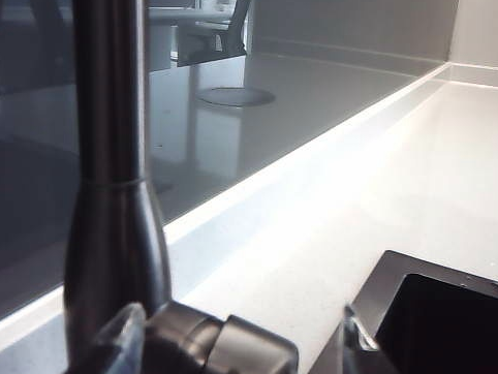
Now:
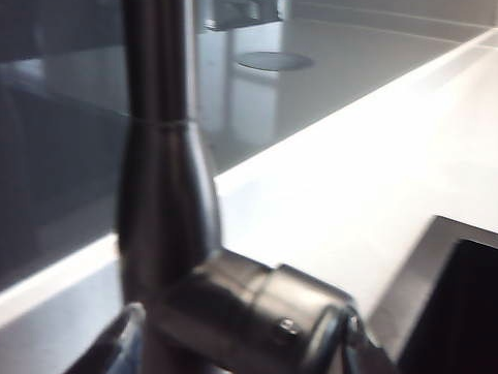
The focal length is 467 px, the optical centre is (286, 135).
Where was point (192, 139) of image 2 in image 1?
[142, 199]
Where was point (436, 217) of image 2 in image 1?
[386, 251]
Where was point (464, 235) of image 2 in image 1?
[413, 269]
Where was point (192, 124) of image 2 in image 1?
[142, 184]
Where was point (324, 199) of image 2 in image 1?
[283, 238]
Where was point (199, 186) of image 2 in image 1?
[148, 244]
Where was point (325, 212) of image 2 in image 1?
[283, 251]
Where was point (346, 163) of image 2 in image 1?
[304, 200]
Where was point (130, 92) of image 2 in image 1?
[81, 155]
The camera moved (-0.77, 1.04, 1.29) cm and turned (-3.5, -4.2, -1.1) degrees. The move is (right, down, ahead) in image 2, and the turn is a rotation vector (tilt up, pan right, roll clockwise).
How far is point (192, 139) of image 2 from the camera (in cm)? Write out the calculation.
Match in image 1: (142, 199)
Lens distortion: small
Without the rotation = (142, 199) rotated by (3.5, 4.2, 1.1) degrees = (179, 167)
Disparity in y = 167 - 139 = 28 px
Pixels from centre = 167 - 135 = 32 px
Depth = (focal length × move down - pixels from centre × move ahead) / disparity = (467 × 1.04 - 32 × 1.29) / 28 = (485.68 - 41.28) / 28 = 444.4 / 28 = 15.9 cm
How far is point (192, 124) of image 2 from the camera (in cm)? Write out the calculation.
Match in image 1: (142, 184)
Lens distortion: small
Without the rotation = (142, 184) rotated by (3.5, 4.2, 1.1) degrees = (179, 152)
Disparity in y = 152 - 124 = 28 px
Pixels from centre = 152 - 135 = 17 px
Depth = (focal length × move down - pixels from centre × move ahead) / disparity = (467 × 1.04 - 17 × 1.29) / 28 = (485.68 - 21.93) / 28 = 463.75 / 28 = 16.6 cm
